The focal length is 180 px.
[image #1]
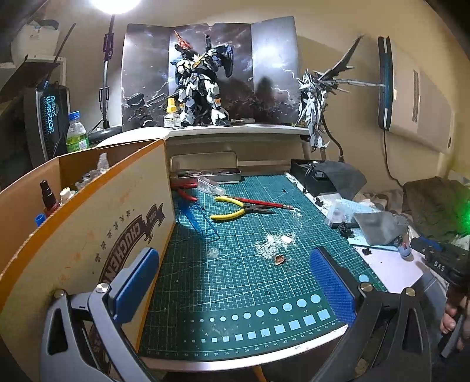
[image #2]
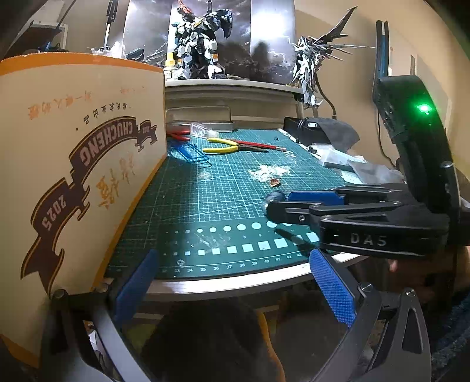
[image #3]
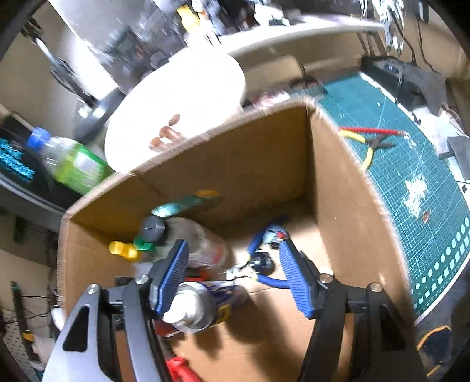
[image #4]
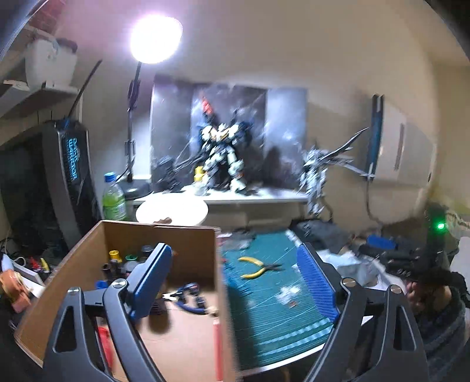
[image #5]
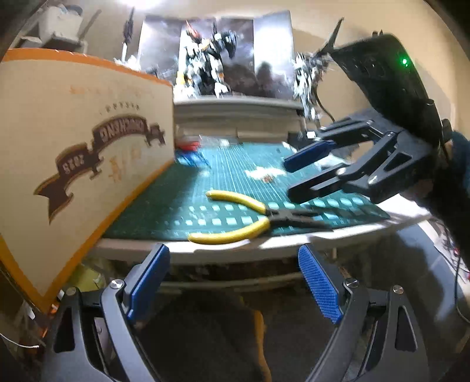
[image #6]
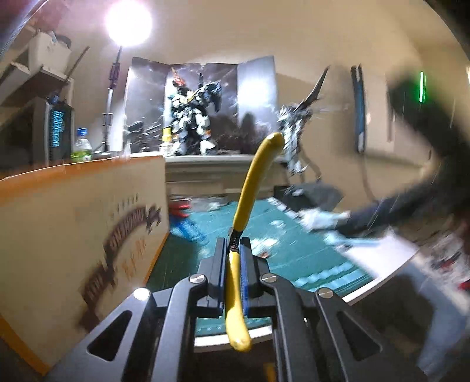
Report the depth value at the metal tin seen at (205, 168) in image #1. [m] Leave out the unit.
0.531
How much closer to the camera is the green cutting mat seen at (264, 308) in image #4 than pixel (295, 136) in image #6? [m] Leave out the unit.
0.143
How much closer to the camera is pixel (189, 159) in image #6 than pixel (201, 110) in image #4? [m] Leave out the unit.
0.080
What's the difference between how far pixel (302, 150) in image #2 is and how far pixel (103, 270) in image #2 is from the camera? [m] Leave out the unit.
0.261
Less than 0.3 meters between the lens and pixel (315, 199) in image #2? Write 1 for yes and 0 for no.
1
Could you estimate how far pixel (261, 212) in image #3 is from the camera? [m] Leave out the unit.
0.231
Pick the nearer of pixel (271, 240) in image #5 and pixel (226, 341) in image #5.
pixel (271, 240) in image #5
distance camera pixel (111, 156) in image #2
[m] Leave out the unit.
0.123
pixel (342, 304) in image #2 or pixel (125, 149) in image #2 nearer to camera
pixel (342, 304) in image #2
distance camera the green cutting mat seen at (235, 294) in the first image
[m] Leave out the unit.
0.192
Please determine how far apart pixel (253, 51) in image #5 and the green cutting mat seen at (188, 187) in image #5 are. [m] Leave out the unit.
0.624
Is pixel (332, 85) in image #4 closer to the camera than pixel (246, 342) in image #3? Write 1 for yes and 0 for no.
0
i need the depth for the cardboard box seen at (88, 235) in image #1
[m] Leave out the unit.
0.090
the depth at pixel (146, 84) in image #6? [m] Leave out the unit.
0.499
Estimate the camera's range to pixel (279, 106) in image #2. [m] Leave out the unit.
0.550
